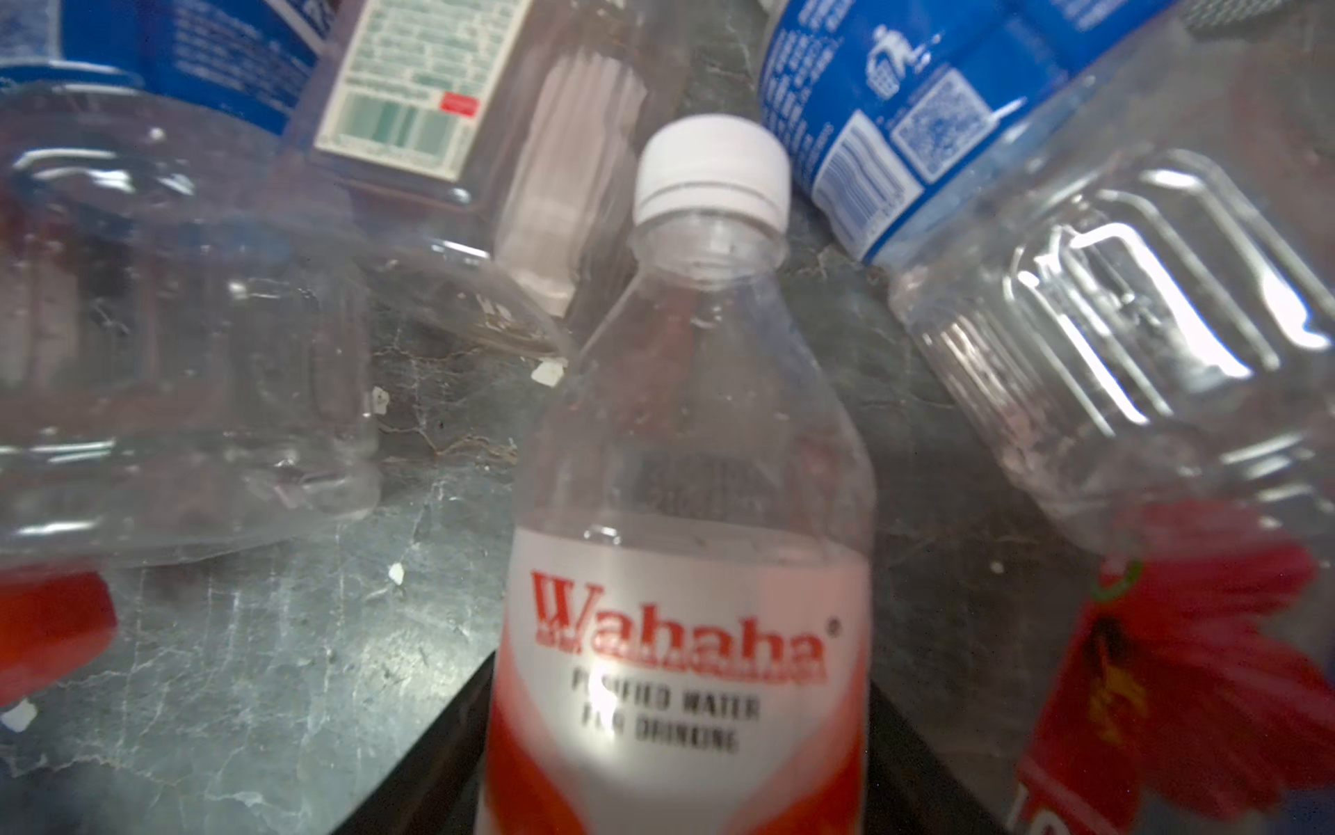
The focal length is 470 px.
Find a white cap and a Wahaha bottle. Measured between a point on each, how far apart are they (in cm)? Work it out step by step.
White cap: pixel (711, 163), depth ≈ 8.5 cm
Wahaha bottle: pixel (678, 708), depth ≈ 5.6 cm
Offset in the image plane ≈ 7.5 cm
Depth offset = 8.5 - 5.6 = 2.9 cm
Total distance = √(offset in the image plane² + depth offset²) = √(7.5² + 2.9²) = 8.0 cm
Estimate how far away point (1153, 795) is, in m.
0.076
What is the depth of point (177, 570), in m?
0.125
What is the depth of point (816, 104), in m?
0.093
